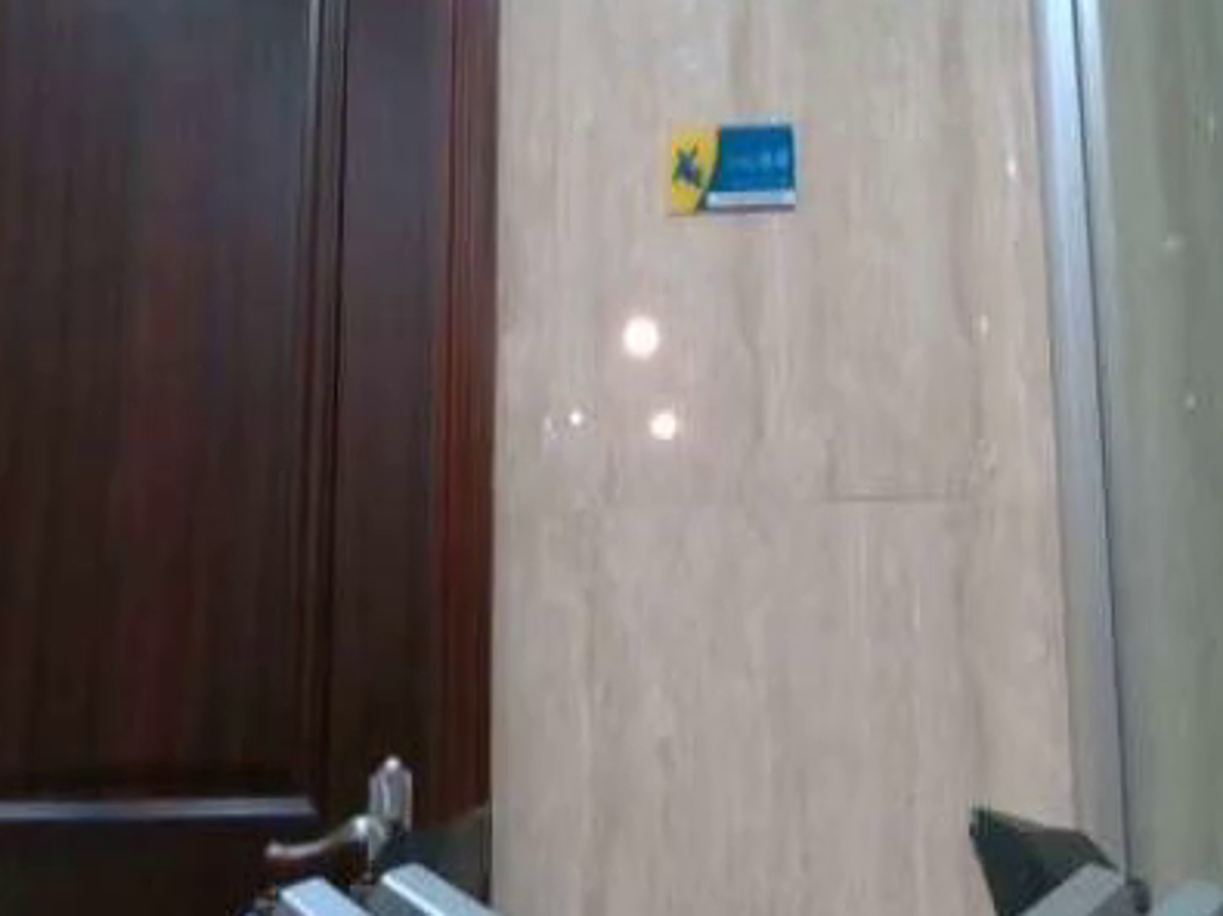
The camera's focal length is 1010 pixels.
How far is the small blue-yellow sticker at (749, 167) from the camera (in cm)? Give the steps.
Physical size ~ 11.6 cm
Edge pixels: (668, 172), (795, 165)
Apparent size = sqrt((795 - 668)**2 + (172 - 165)**2) = 127 px
Depth = focal length * physical size / apparent size = 1010 * 11.6 / 127 = 92.3 cm
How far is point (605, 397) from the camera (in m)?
0.894
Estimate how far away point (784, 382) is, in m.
0.894
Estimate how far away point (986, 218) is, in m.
0.909
